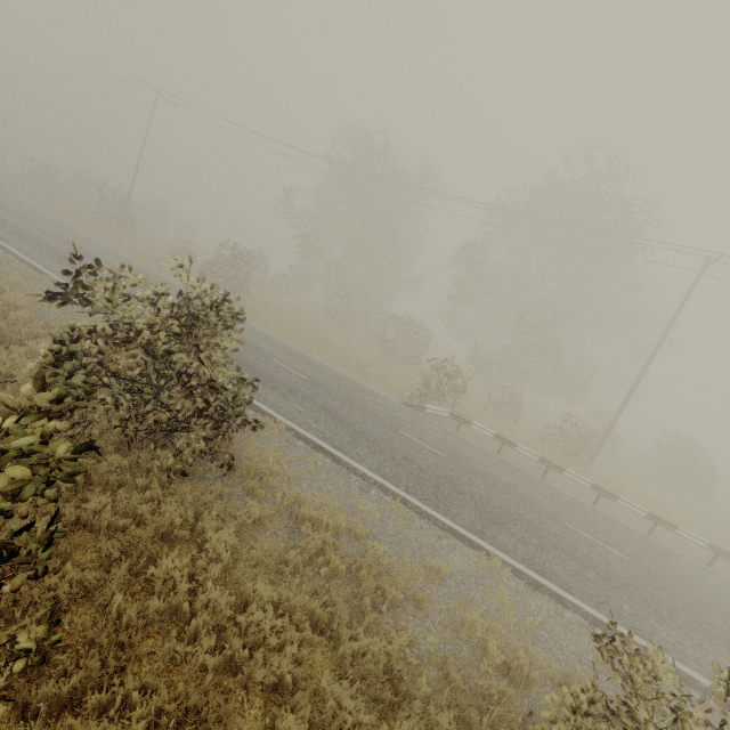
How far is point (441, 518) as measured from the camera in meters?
8.83

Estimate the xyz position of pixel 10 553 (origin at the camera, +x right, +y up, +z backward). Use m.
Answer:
(-2.67, -1.42, -2.75)

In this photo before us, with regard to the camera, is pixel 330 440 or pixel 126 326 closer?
pixel 126 326

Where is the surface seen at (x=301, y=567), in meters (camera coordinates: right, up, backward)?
(-1.01, -3.22, -5.81)

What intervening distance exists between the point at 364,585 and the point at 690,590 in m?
10.6

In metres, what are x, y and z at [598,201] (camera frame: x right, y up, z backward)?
(15.42, 10.82, -24.12)

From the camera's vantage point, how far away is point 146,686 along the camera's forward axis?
3785 millimetres

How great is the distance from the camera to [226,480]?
23.8ft

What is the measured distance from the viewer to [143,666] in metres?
4.08

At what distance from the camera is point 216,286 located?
23.2 feet

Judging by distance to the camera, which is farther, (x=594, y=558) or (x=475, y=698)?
(x=594, y=558)

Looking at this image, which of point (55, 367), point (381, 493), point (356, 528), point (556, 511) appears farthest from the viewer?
point (556, 511)

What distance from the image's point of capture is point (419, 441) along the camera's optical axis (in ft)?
41.5

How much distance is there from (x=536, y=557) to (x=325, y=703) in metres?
6.53

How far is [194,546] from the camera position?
577 cm

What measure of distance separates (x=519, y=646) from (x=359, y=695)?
11.2 ft

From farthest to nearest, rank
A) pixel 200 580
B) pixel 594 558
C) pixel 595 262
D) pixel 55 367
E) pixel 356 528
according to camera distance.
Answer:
pixel 595 262 > pixel 594 558 > pixel 356 528 > pixel 55 367 > pixel 200 580

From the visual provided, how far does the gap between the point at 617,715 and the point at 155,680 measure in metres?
4.98

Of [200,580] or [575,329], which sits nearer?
[200,580]

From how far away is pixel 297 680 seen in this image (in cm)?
438

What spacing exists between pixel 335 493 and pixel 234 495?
7.62 ft

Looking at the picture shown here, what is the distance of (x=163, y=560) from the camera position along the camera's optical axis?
4.75 m
